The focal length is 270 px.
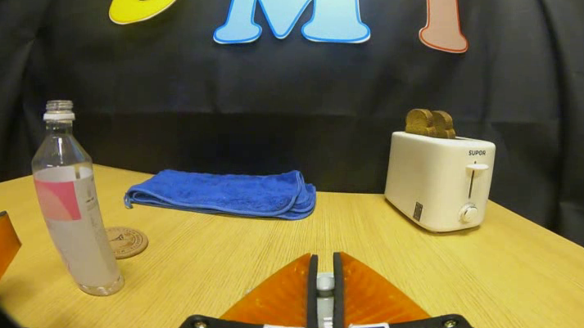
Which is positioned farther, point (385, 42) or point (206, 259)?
point (385, 42)

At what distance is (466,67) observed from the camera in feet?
1.68

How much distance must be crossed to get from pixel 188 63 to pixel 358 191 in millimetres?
546

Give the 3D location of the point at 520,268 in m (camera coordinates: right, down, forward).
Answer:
(0.275, 0.160, 0.207)

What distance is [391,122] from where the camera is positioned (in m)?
0.56

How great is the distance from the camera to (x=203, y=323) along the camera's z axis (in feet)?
0.23

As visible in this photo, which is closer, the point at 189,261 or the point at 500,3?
the point at 189,261

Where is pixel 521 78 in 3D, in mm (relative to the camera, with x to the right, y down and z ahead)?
(597, -243, 454)

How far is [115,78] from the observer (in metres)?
0.57

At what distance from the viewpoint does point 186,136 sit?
61.0 cm

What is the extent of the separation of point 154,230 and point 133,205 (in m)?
0.13

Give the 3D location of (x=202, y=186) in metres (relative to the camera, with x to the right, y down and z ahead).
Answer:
(-0.184, 0.053, 0.516)

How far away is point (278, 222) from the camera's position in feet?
1.40

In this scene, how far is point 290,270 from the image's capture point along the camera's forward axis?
125 mm

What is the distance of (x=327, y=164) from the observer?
0.59m

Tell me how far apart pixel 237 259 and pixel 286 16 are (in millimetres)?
575

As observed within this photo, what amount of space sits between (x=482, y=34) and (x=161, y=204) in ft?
2.94

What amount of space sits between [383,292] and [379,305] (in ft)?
0.04

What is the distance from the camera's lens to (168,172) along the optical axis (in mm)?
568

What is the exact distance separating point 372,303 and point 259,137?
0.53 m
